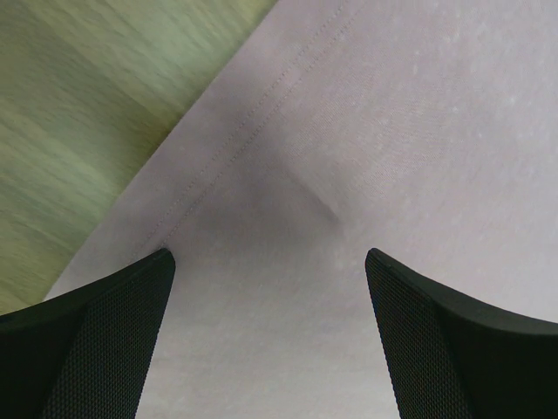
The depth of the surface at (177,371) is 17.2 cm.
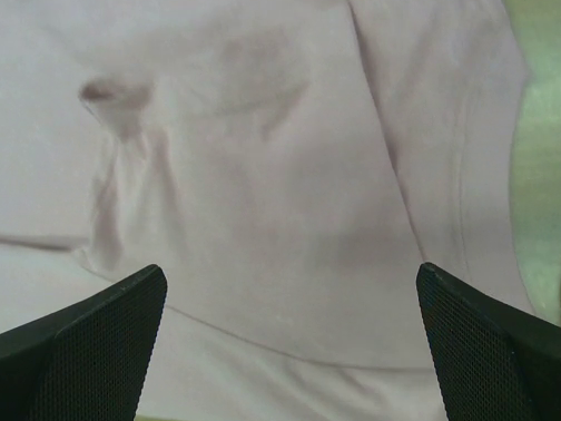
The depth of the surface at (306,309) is 24.3 cm.
